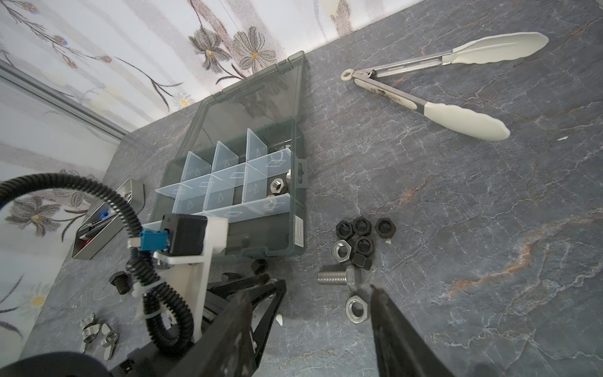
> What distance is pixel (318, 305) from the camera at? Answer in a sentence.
The depth at pixel (318, 305) is 25.6 cm.
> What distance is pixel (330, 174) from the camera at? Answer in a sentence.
The depth at pixel (330, 174) is 31.9 cm.
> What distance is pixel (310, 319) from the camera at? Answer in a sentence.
The depth at pixel (310, 319) is 25.3 cm.
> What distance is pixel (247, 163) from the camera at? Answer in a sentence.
The depth at pixel (247, 163) is 32.0 cm.
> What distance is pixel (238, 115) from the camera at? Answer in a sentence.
The depth at pixel (238, 115) is 47.8 cm.
